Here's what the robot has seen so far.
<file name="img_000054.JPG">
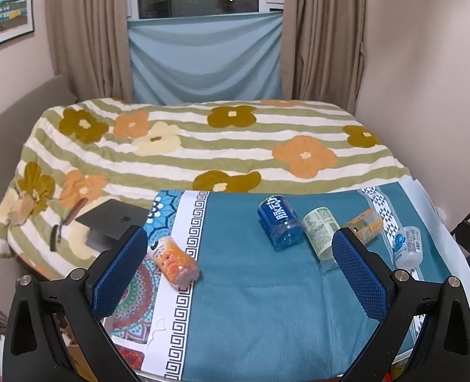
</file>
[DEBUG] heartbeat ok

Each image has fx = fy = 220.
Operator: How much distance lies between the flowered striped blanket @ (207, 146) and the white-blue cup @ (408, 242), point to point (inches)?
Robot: 33.8 inches
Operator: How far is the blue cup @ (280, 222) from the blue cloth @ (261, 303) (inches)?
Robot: 5.8 inches
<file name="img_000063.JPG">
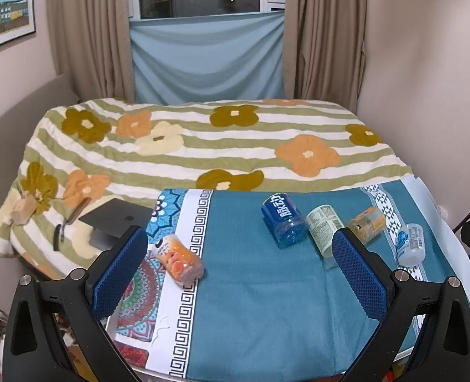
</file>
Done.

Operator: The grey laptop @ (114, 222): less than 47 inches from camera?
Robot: yes
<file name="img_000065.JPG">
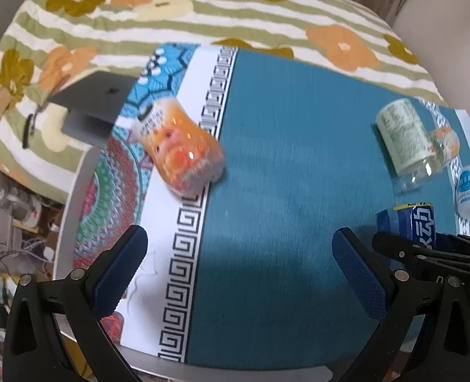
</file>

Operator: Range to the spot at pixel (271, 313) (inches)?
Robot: 7.3 inches
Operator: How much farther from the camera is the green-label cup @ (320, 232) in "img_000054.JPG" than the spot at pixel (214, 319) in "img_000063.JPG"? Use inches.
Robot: 1.9 inches
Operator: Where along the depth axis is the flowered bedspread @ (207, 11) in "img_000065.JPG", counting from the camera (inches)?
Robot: 22.9 inches
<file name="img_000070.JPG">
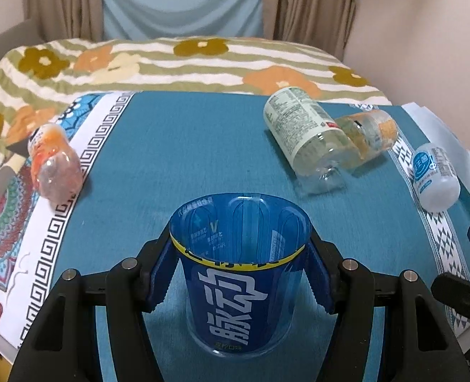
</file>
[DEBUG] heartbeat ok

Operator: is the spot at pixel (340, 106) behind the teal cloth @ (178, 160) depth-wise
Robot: yes
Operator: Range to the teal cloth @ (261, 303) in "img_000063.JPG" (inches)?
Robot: 13.2 inches
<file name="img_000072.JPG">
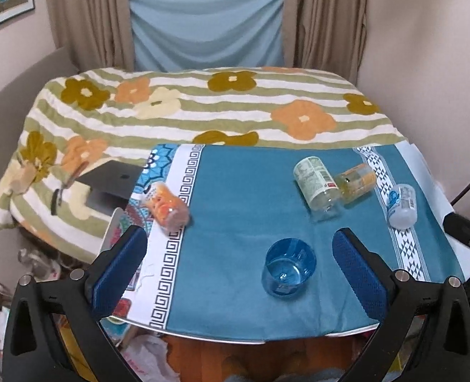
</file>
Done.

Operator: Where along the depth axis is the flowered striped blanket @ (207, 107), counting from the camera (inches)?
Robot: 37.4 inches
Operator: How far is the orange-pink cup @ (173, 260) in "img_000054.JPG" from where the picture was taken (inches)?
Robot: 13.2 inches
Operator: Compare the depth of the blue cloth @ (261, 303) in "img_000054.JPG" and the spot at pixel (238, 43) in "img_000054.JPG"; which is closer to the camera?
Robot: the blue cloth @ (261, 303) in "img_000054.JPG"
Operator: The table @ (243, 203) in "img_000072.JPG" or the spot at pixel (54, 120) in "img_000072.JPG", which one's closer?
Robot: the table @ (243, 203) in "img_000072.JPG"
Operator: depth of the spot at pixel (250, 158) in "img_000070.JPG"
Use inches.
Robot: 9.4 inches
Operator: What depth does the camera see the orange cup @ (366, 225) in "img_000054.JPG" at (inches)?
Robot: 14.2 inches
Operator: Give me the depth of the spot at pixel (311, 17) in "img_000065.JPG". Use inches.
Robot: 24.1 inches
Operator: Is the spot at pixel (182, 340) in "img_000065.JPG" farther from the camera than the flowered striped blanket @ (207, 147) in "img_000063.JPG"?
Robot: no
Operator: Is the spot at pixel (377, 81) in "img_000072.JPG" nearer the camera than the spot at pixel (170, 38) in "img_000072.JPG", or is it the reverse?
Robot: the spot at pixel (377, 81) in "img_000072.JPG"
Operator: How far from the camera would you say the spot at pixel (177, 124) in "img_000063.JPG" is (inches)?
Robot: 42.5 inches
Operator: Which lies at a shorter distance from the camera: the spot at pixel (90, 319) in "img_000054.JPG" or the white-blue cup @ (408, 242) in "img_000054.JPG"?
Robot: the spot at pixel (90, 319) in "img_000054.JPG"
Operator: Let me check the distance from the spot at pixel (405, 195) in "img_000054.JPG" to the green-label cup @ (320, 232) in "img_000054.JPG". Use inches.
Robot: 13.4 inches
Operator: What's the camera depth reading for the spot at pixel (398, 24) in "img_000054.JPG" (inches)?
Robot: 26.1 inches
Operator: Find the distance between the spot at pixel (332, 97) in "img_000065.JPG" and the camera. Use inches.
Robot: 10.6 inches
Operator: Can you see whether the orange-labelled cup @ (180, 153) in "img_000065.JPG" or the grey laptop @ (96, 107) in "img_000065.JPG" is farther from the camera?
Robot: the grey laptop
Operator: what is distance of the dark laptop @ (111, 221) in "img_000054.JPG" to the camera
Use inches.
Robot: 23.7 inches
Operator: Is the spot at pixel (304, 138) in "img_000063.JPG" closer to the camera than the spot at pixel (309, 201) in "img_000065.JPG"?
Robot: no
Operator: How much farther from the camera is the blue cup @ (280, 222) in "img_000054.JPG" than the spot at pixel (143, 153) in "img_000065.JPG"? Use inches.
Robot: 6.2 inches
